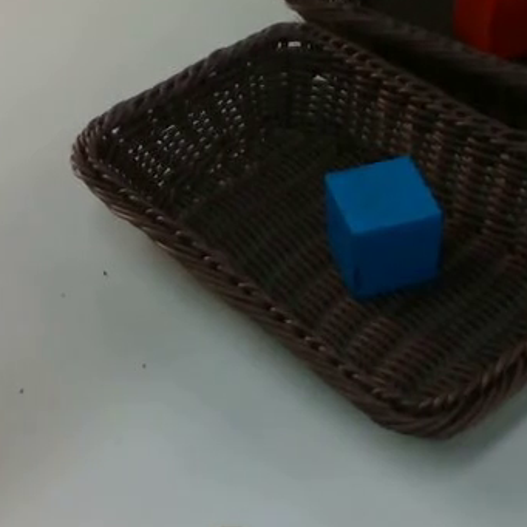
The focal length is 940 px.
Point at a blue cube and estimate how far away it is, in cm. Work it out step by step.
Location: (382, 226)
Opposite edges: (371, 164), (398, 289)
Size in pixels = √((398 − 371)² + (289 − 164)²) = 128 px
True size ≈ 6.9 cm
Distance from the camera = focal length × true size / size in pixels = 940 × 6.9 / 128 = 50.7 cm
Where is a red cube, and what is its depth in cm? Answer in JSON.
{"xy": [509, 2], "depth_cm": 60.6}
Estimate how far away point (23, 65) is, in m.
0.70
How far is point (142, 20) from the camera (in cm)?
73.5
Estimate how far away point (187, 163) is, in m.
0.58
